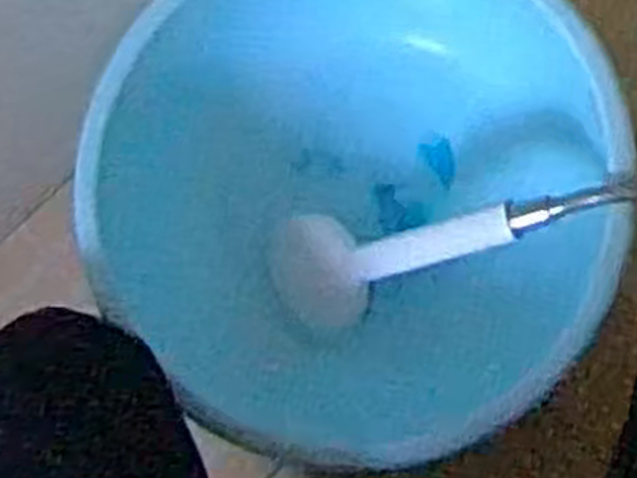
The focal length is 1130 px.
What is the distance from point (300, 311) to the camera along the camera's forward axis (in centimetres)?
90.1

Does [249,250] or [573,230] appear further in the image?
[249,250]

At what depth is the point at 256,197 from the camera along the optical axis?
901 mm

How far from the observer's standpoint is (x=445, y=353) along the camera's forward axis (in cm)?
82.3

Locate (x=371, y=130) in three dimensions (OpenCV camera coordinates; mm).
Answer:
(43, -89, 922)

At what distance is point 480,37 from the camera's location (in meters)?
0.894

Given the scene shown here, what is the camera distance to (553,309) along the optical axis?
774 mm

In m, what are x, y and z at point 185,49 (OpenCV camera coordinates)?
(-0.097, -0.138, 0.823)

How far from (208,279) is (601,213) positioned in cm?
31.7

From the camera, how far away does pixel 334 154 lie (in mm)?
920

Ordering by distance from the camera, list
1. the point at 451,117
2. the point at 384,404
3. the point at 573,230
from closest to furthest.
the point at 573,230 → the point at 384,404 → the point at 451,117

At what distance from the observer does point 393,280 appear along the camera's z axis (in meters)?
0.858

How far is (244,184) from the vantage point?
2.933 feet

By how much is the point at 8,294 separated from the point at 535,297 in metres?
0.469

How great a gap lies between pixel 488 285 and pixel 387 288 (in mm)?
89

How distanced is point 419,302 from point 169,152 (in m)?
0.217

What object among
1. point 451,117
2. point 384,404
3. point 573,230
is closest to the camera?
point 573,230

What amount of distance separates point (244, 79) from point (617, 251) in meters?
0.308

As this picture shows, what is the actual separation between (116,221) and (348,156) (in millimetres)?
202

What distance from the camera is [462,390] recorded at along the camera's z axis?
2.653 feet

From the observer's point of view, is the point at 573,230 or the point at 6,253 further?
the point at 6,253

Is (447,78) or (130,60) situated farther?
(447,78)

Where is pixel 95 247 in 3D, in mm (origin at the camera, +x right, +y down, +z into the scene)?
(-161, 6, 827)
